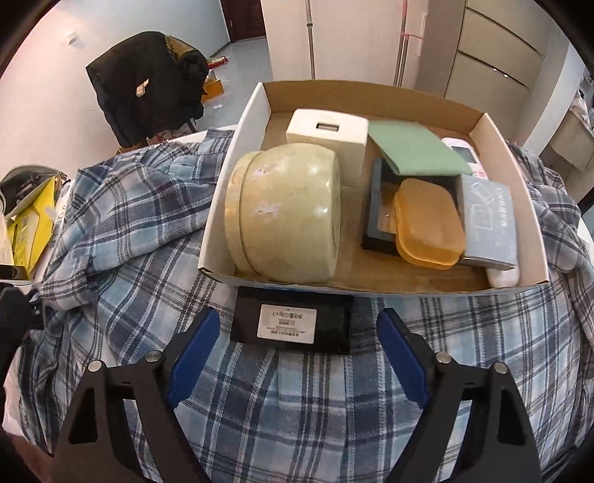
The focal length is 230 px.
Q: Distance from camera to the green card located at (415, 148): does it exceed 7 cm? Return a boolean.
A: True
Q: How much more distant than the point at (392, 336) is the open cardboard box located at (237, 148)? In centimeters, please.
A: 5.7
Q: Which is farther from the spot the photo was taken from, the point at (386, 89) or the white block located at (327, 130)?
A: point at (386, 89)
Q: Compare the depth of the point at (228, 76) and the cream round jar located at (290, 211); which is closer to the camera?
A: cream round jar located at (290, 211)
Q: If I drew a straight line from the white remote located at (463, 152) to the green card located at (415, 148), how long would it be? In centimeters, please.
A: 6.3
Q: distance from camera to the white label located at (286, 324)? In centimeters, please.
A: 11.8
